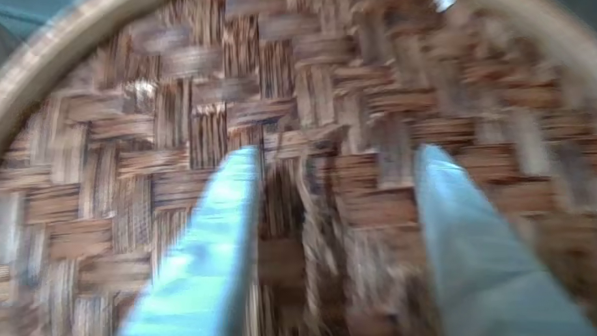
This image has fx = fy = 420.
Tell me how far into the scene the surface at <15, 183> sits, measured from the camera. Give it in metres.
0.164 m or so.

How far from the camera would you say the surface at <525, 217> is? Give it in metres.
About 0.160 m.

What's the distance to the surface at <28, 107> from the camera position? Give it in metres.
Roughly 0.170 m.

what is distance of the surface at <76, 70> to the camera
Give it in metres.
Maybe 0.176 m.

Distance from the surface at <584, 60> to the surface at <525, 217>? Give it in metres.
The distance is about 0.075 m.

depth from camera for the surface at <584, 60>
Give it in metres.
It's about 0.176 m away.

Depth reading at the surface at <111, 7>? Give it in metres.
It's roughly 0.172 m from the lens.

Depth estimate for the surface at <438, 135>, please. Give it in metres.
0.167 m from the camera.

